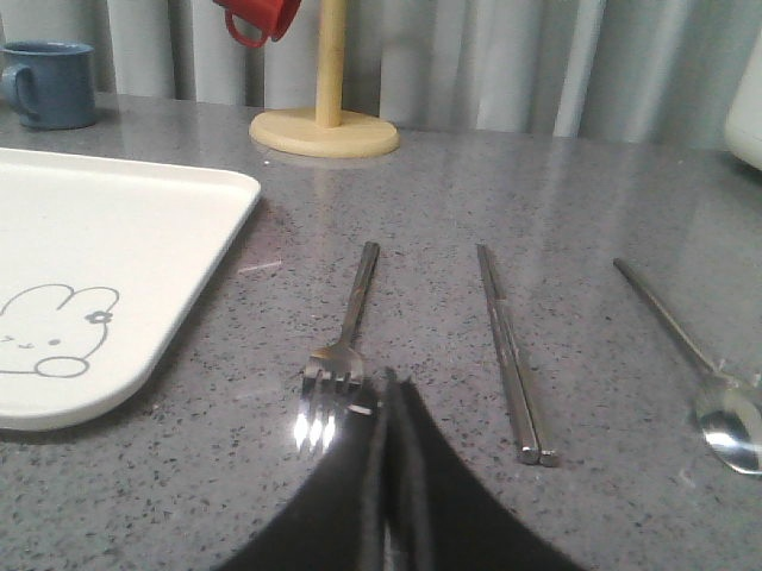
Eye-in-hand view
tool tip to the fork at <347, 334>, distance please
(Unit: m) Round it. 0.16 metres
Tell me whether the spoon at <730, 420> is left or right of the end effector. Right
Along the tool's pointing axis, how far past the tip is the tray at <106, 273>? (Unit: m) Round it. 0.19 metres
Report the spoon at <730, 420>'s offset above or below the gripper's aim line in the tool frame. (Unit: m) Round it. 0.07 metres down
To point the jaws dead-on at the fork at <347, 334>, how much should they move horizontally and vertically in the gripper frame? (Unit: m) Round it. 0.02 metres left / 0.05 metres down
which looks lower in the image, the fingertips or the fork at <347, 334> The fingertips
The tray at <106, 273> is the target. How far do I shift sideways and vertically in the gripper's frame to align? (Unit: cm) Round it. 15 centimetres left / 4 centimetres down
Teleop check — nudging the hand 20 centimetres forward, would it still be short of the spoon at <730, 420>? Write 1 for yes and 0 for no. 0
